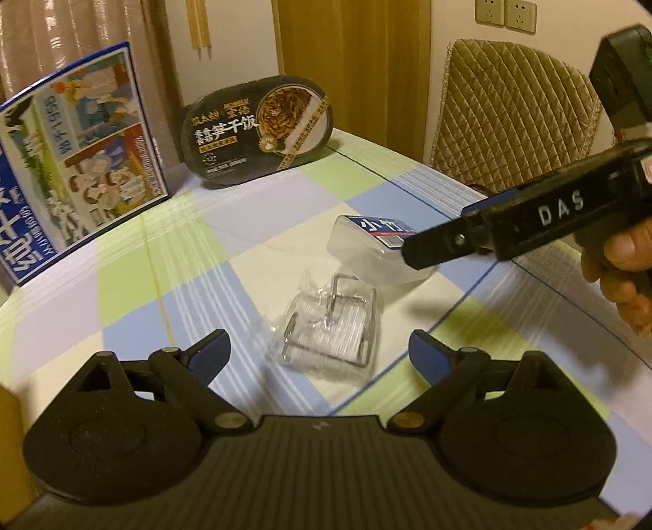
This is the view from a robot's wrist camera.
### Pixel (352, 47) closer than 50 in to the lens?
Yes

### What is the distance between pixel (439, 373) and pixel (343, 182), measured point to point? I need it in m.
0.300 m

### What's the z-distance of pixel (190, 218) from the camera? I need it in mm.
335 mm

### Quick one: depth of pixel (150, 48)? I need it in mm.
822 mm

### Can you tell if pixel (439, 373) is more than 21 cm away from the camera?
No

